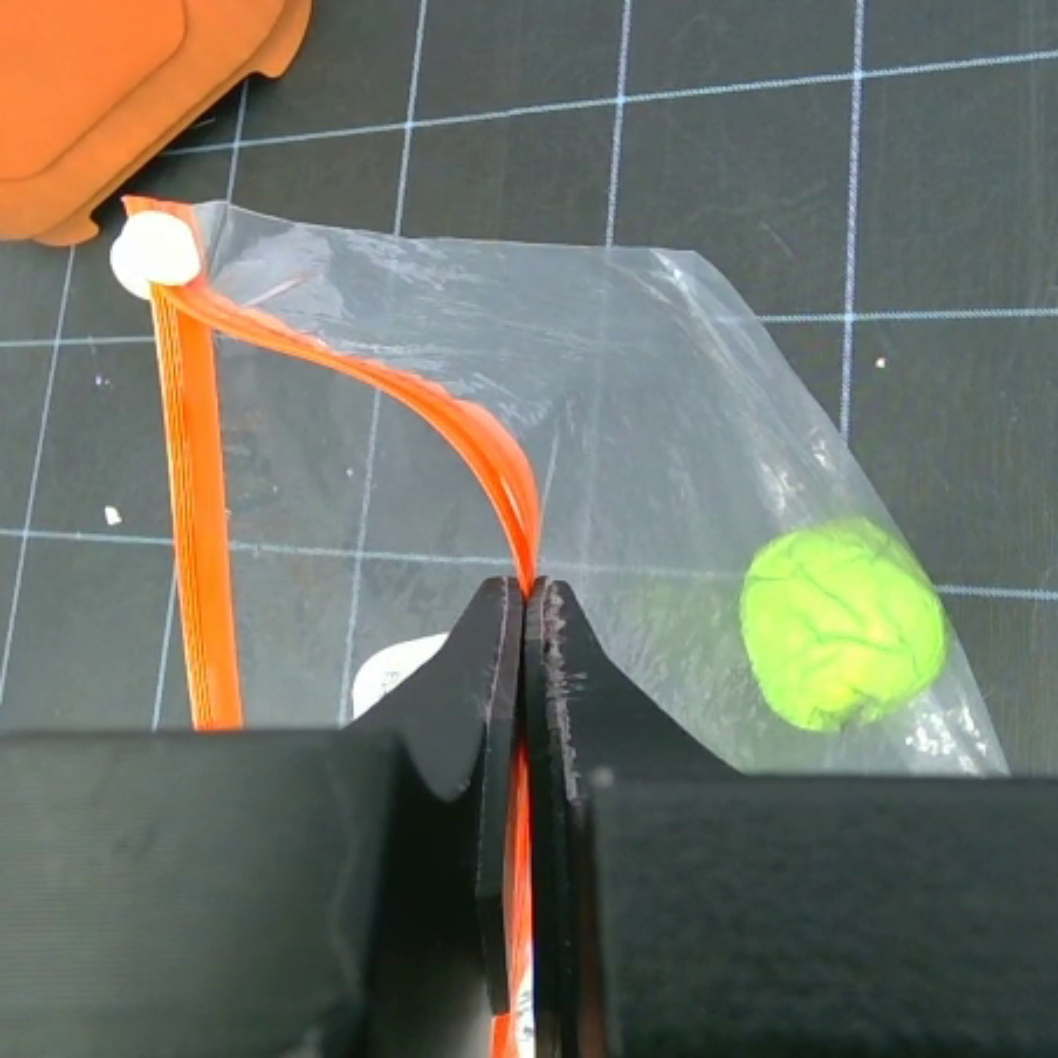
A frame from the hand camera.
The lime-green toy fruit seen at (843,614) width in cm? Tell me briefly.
The width across the lime-green toy fruit seen at (843,614) works out to 6.3 centimeters.
